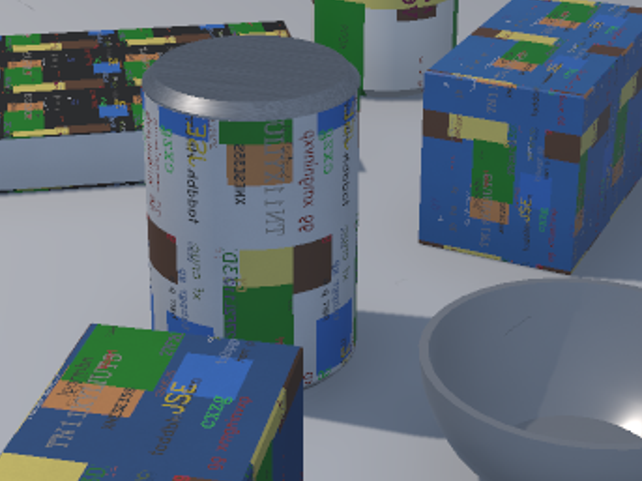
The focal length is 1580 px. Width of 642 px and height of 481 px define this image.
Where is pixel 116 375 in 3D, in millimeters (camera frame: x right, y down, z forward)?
(-54, 36, 418)

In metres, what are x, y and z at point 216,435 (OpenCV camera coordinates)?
(-0.026, 0.048, 0.393)

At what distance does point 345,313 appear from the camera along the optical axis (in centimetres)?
55.3

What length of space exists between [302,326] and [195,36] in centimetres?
31.0

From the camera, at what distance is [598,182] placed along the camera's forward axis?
64.5 centimetres

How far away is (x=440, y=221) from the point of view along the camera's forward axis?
2.130 feet

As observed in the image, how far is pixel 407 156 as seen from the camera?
0.74 m

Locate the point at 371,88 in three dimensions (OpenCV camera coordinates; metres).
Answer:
(0.026, -0.077, 0.802)

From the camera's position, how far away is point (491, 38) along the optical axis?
25.98 inches

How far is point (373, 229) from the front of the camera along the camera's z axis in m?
0.67

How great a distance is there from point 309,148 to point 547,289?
9.5 cm

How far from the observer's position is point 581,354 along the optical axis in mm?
539

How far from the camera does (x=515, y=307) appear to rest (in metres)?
0.54

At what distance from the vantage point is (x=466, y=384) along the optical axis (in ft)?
1.72
